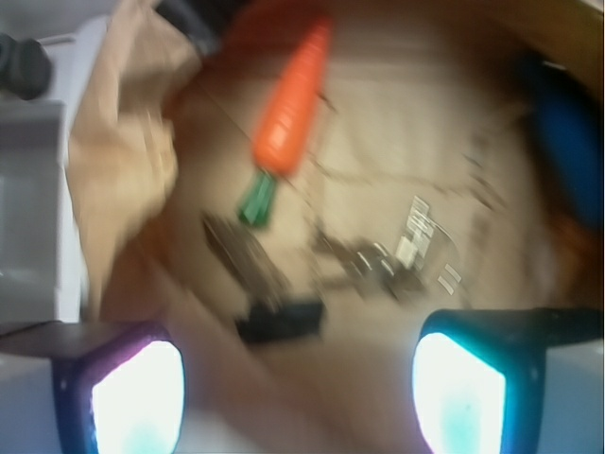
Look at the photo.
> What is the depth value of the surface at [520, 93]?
18.9cm
